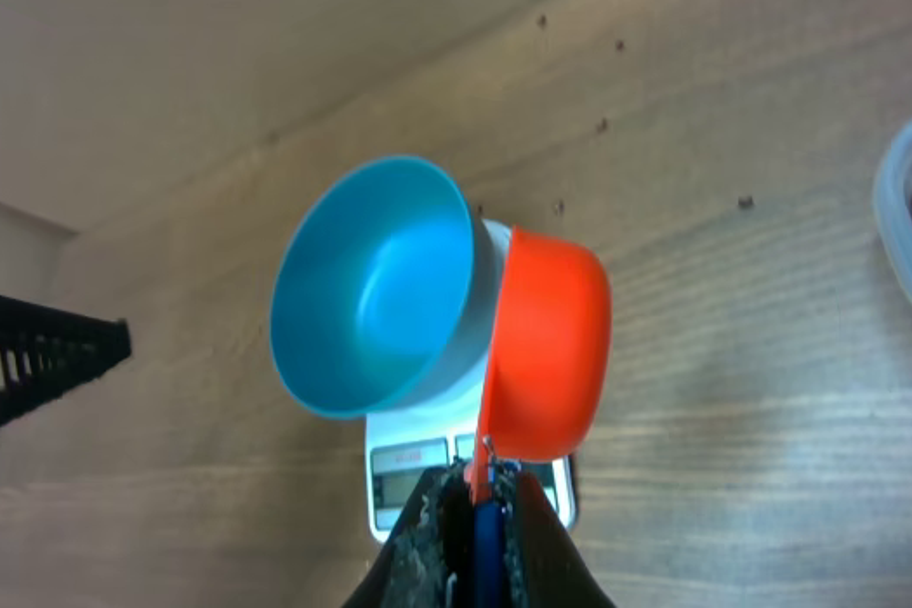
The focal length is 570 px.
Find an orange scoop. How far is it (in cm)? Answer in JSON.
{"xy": [549, 341], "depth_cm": 12.6}
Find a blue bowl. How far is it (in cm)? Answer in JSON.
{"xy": [384, 303], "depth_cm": 41.6}
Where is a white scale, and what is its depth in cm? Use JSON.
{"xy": [422, 435], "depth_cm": 38.4}
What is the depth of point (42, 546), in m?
0.63
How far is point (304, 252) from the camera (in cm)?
39.9
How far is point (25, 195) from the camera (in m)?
0.77
